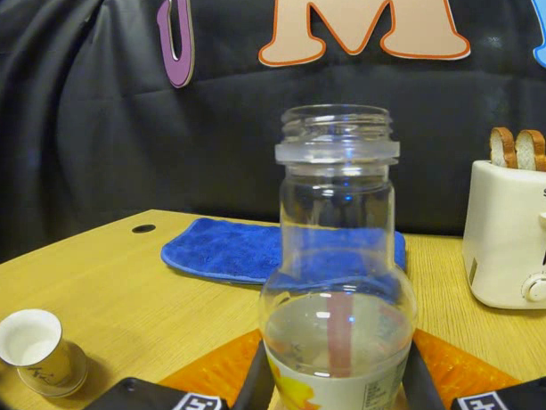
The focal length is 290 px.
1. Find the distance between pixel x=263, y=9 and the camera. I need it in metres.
About 0.44 metres
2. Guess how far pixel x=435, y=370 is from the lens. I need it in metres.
About 0.08 metres
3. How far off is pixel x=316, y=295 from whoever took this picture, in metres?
About 0.09 metres
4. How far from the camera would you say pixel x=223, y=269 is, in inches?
About 13 inches
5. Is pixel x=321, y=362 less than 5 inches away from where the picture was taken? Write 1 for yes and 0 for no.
1
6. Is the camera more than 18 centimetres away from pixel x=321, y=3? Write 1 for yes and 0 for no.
1
